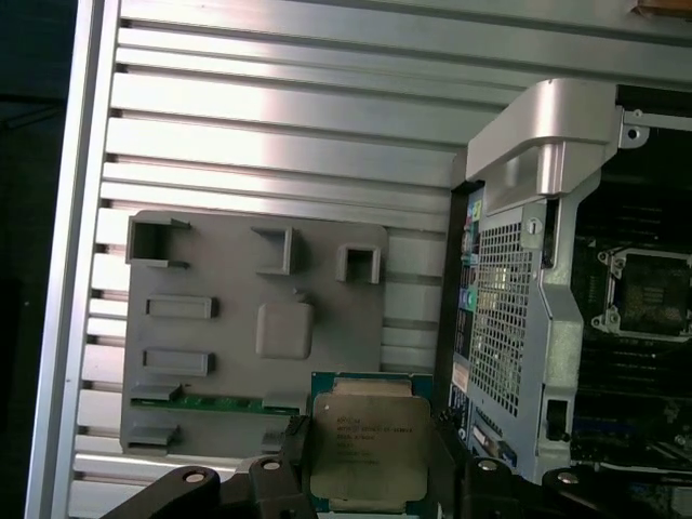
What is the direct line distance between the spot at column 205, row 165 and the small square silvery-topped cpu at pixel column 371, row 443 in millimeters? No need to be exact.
297
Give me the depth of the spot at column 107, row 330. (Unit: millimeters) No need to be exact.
370
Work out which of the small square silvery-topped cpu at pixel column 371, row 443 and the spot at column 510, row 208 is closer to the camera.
small square silvery-topped cpu at pixel column 371, row 443
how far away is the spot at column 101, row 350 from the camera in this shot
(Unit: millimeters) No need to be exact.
369
